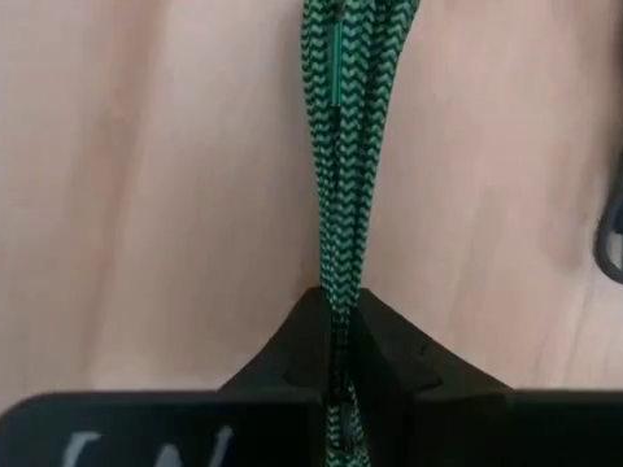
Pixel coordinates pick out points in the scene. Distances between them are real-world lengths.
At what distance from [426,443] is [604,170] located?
125mm

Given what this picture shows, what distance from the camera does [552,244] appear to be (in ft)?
0.45

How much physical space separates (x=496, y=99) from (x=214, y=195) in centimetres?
8.6

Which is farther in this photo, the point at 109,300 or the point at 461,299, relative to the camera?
the point at 461,299

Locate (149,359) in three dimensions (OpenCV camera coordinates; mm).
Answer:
(-41, 32, 105)

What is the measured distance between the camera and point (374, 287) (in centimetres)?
12.0

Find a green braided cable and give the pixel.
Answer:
(340, 155)

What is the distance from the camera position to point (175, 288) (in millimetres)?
105

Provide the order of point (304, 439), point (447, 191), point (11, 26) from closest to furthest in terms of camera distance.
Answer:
point (304, 439)
point (11, 26)
point (447, 191)

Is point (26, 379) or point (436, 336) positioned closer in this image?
point (26, 379)

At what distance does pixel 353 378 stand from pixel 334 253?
28 mm

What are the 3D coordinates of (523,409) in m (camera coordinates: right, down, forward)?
(0.018, 0.015, 0.036)

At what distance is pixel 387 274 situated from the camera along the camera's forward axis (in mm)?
121

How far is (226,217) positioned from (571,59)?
0.12 meters

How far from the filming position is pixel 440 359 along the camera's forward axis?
68 mm

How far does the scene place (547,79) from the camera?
0.13 metres

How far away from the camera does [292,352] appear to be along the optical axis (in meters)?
0.07

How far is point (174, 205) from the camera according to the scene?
0.10 meters
